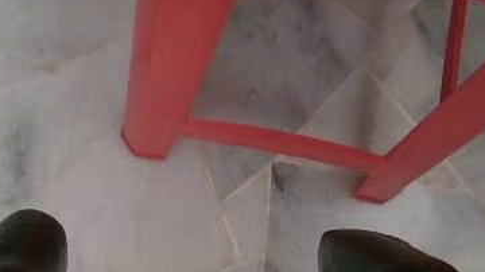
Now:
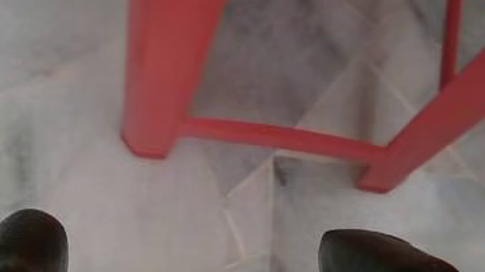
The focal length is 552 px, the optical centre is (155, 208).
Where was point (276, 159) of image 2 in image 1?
[275, 165]
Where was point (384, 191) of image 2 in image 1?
[381, 202]
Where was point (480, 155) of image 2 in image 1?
[477, 170]
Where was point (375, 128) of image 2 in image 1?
[374, 138]
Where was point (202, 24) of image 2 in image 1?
[211, 23]
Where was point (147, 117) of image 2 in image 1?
[149, 116]
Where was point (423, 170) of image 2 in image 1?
[421, 182]
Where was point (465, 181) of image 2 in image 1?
[462, 195]
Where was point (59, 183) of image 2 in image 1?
[57, 180]
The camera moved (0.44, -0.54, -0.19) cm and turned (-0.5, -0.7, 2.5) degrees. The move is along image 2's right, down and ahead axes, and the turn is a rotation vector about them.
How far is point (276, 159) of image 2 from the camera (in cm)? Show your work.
In image 1: (275, 165)
Lens distortion: small
Corrected for the turn = (275, 165) rotated by (0.5, 0.7, -2.5) degrees = (280, 155)
Disparity in x = 280 - 276 = 4 px, too small to triangulate
Depth ≈ 66.3 cm
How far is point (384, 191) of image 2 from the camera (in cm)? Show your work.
In image 1: (381, 202)
Lens distortion: small
Corrected for the turn = (381, 202) rotated by (0.5, 0.7, -2.5) degrees = (388, 187)
Disparity in x = 388 - 384 = 4 px, too small to triangulate
Depth ≈ 65.3 cm
